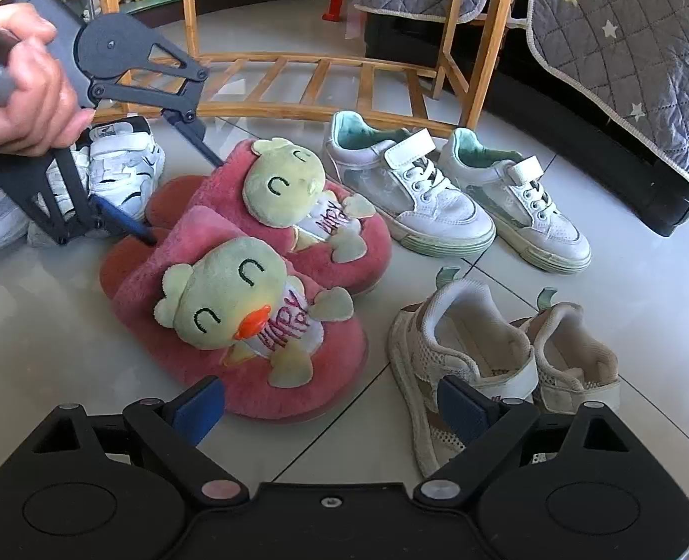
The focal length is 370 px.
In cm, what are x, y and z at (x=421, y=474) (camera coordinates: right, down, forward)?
(4.8, 12.0, 20.7)

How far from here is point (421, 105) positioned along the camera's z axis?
43.1 cm

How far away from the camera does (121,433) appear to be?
2.76 inches

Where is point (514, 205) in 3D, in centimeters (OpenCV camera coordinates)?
(15.8, -7.0, 31.9)

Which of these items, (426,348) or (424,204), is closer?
(426,348)

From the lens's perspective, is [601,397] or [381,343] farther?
[381,343]

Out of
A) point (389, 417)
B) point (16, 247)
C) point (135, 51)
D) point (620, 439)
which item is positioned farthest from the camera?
point (16, 247)

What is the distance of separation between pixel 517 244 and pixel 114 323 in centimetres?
35.8

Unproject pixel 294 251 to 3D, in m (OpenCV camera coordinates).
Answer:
(-0.033, -0.019, 0.248)

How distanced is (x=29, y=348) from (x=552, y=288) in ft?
1.54

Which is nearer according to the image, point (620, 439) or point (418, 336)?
point (620, 439)

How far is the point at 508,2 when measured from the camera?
25.3 centimetres

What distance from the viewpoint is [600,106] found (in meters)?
0.36

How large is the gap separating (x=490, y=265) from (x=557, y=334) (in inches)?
4.60

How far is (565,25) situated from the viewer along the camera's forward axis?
1.163 feet

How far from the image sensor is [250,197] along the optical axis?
230mm

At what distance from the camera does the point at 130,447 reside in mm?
71

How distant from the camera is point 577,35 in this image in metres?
0.35

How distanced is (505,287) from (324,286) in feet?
0.54

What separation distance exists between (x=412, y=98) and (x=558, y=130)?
23.0 centimetres

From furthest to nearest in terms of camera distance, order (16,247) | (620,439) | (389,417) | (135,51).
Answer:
(16,247), (389,417), (135,51), (620,439)

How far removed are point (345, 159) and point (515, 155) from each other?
166 mm

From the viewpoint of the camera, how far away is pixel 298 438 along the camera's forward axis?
21.7 centimetres
